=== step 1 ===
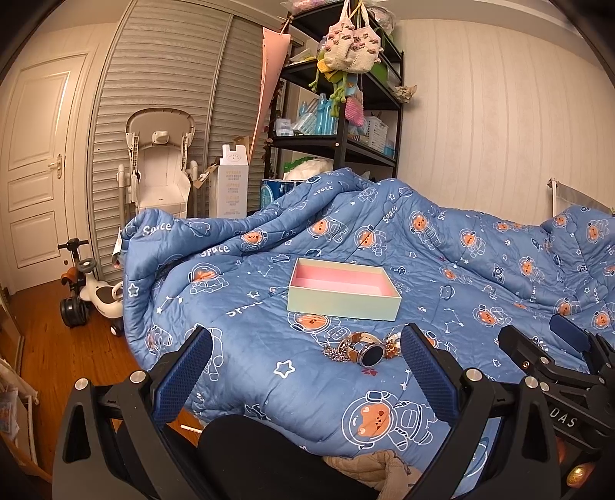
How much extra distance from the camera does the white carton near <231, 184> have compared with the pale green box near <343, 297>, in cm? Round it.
42
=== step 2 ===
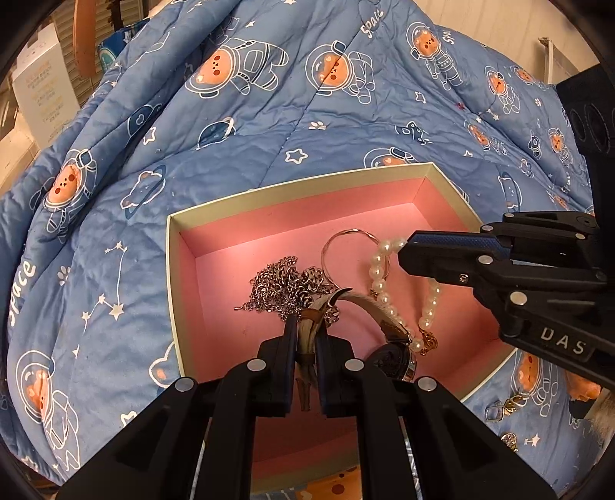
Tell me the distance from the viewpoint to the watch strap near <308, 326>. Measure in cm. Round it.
10
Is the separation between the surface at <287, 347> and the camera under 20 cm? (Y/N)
Y
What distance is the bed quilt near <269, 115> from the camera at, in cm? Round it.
24
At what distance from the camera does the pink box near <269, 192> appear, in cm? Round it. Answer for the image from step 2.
14
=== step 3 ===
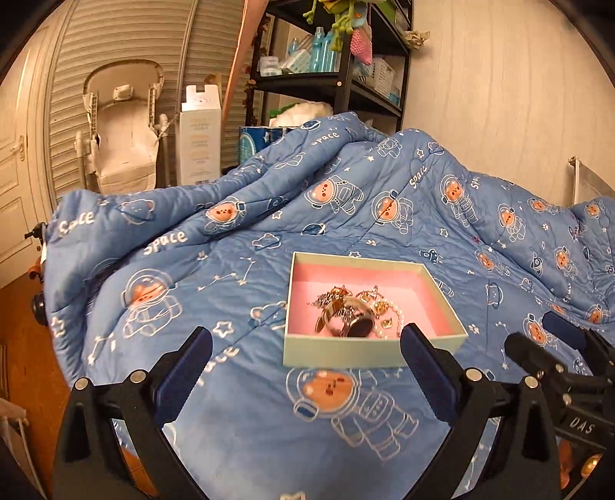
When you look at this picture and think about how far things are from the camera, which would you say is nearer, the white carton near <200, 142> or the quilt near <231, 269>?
quilt
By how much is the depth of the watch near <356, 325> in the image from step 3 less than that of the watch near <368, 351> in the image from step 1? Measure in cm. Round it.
6
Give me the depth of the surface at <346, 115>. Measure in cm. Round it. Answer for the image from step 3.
61
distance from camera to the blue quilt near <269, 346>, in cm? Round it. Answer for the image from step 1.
31
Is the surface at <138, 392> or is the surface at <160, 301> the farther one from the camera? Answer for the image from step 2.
surface at <160, 301>
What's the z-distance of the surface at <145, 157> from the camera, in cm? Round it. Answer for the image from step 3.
94
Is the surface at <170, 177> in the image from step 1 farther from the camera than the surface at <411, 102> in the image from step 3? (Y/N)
Y
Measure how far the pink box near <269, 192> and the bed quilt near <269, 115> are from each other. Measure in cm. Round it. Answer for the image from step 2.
17
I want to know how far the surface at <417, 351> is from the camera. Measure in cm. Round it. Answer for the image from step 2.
14
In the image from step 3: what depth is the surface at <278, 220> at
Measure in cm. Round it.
45
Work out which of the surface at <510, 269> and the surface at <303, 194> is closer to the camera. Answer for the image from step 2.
surface at <510, 269>
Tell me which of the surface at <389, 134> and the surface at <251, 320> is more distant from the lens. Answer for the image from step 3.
surface at <389, 134>
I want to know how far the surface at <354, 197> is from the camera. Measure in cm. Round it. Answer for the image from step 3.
46
